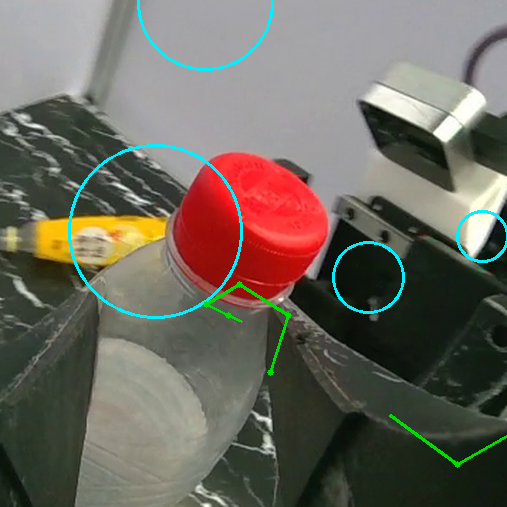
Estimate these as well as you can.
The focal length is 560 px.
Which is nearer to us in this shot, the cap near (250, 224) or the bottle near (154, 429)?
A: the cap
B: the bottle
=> A
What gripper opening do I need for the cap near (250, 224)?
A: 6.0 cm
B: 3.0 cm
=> B
